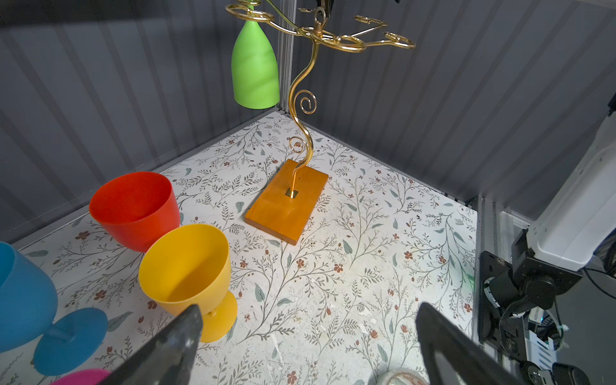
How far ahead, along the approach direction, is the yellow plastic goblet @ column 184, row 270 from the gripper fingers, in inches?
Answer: 5.7 inches
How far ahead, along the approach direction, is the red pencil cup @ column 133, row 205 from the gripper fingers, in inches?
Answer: 8.1 inches
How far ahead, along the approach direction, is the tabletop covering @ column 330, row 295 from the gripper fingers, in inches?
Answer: 8.1 inches
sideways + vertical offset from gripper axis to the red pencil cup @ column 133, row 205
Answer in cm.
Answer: Left by 24.3 centimeters, then down by 6.3 centimeters
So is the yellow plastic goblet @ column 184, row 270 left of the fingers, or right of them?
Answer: Left
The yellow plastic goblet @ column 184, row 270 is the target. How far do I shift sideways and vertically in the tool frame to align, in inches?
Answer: Left by 6.1 inches, then down by 4.7 inches
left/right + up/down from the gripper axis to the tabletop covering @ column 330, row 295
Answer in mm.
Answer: Right by 43 millimeters, then down by 240 millimeters
